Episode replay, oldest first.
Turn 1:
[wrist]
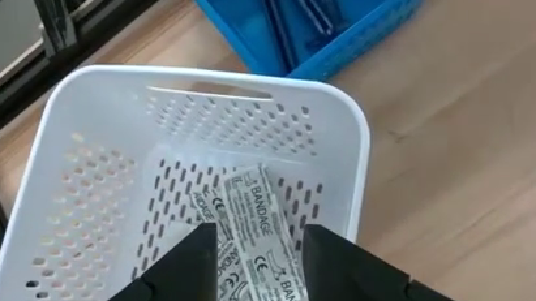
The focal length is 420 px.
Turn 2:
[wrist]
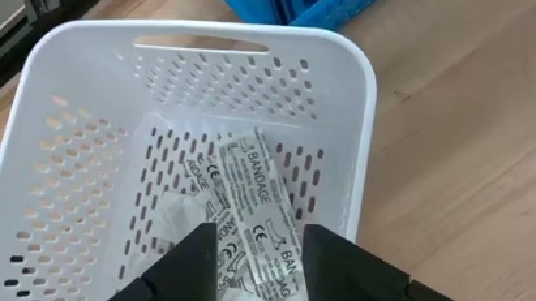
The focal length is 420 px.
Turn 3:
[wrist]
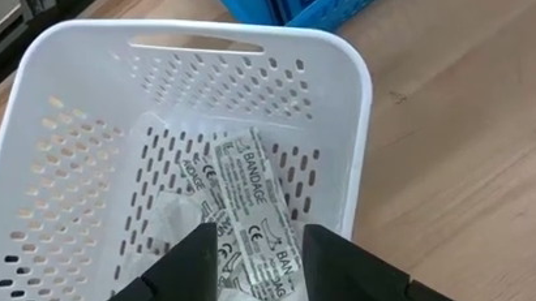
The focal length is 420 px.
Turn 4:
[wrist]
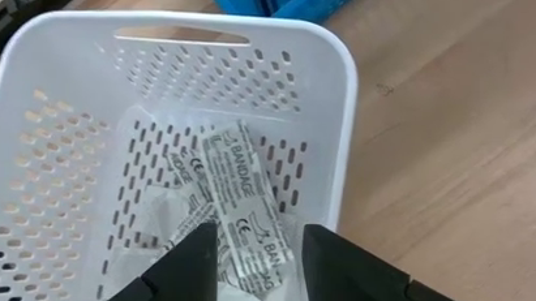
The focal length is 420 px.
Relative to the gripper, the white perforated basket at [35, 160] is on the left.
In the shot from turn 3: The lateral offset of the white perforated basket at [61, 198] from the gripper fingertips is 9.2 centimeters to the left.
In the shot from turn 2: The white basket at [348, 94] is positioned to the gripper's right.
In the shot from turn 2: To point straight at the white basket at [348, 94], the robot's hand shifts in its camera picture up.
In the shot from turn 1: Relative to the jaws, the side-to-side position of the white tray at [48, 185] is 9.4 centimeters to the left.
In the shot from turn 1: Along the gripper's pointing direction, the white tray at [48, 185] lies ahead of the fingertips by 9.4 centimeters.
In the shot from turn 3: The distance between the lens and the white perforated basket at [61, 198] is 21.5 centimeters.
